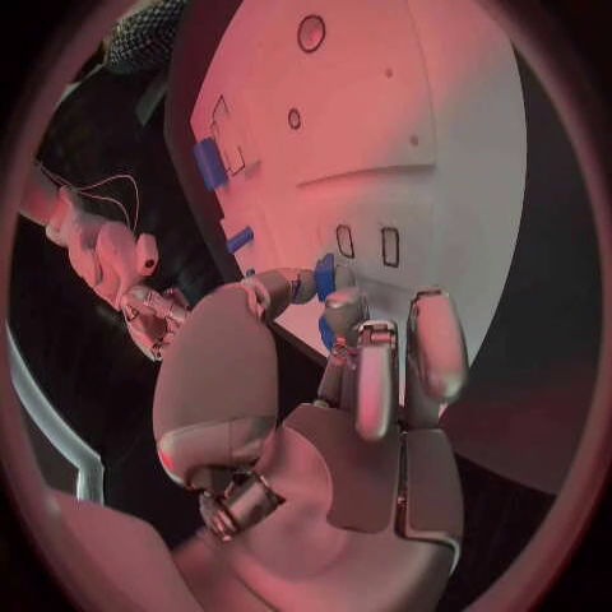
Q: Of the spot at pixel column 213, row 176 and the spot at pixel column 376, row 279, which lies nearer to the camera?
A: The spot at pixel column 376, row 279
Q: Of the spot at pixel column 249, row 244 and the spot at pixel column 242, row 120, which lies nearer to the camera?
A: The spot at pixel column 242, row 120
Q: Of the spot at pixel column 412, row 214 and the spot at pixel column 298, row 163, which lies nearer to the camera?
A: The spot at pixel column 412, row 214
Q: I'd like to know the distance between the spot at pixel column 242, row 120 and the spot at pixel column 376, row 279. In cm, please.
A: 17.2 centimeters
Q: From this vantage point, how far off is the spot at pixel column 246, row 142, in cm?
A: 13.4 centimeters
